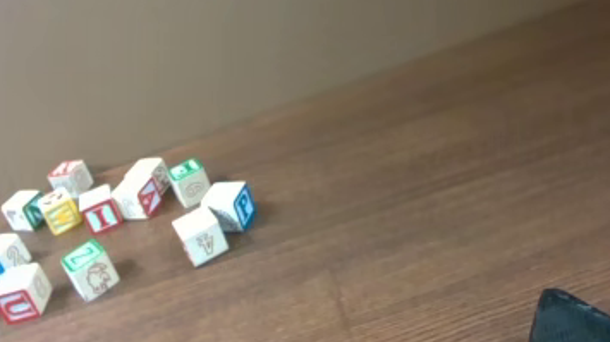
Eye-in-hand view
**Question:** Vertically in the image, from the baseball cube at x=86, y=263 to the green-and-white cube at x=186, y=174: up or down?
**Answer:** up

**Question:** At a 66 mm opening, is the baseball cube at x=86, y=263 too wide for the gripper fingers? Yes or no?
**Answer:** No

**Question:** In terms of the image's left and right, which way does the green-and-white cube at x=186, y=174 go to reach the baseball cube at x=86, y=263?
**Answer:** left

